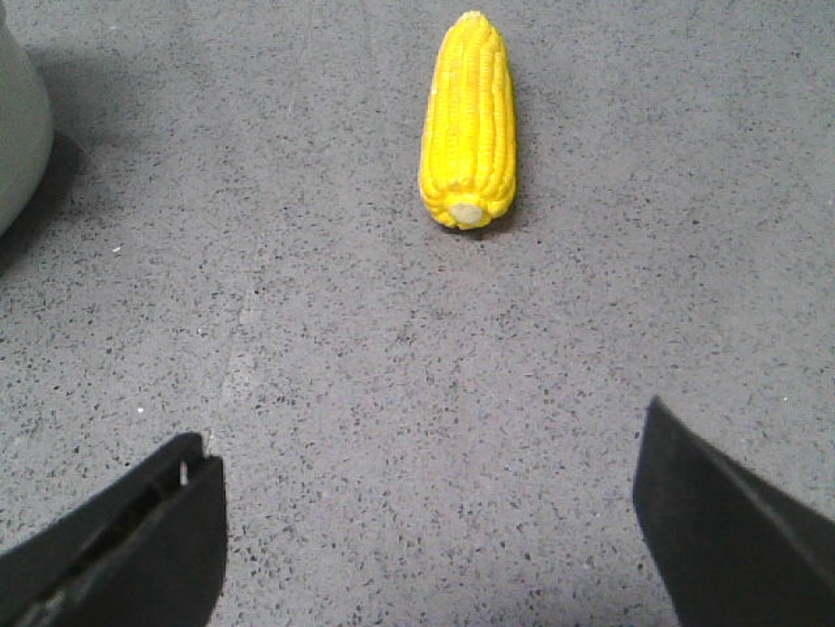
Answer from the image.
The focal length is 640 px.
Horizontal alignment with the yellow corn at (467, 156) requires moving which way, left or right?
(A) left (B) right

B

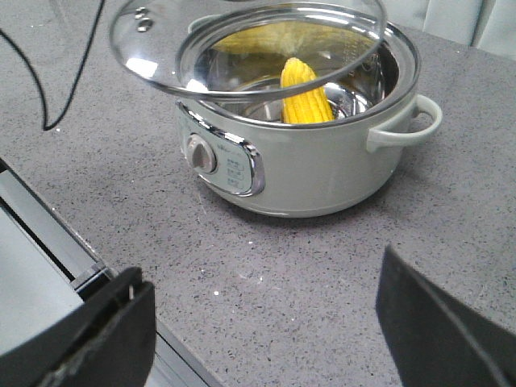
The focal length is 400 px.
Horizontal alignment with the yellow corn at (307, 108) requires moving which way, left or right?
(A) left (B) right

B

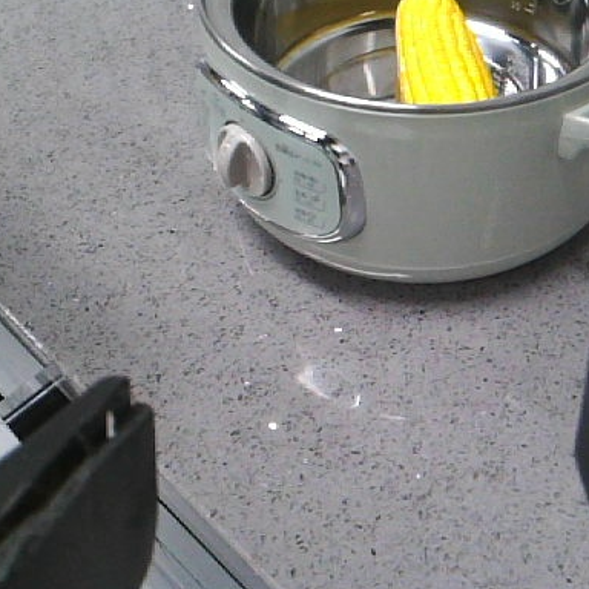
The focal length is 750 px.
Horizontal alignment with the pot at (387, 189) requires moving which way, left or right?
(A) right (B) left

A

